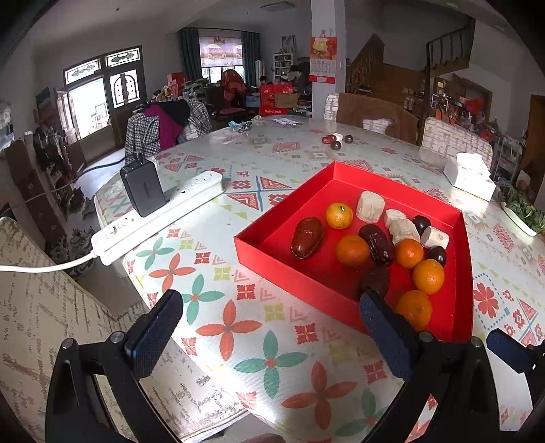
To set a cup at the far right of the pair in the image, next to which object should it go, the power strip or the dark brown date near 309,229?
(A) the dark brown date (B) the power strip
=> (A)
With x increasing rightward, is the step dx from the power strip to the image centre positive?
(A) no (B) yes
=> (B)
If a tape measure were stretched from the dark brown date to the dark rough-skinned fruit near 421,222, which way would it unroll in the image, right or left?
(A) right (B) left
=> (A)
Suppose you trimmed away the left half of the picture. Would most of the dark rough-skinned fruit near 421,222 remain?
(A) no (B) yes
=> (B)
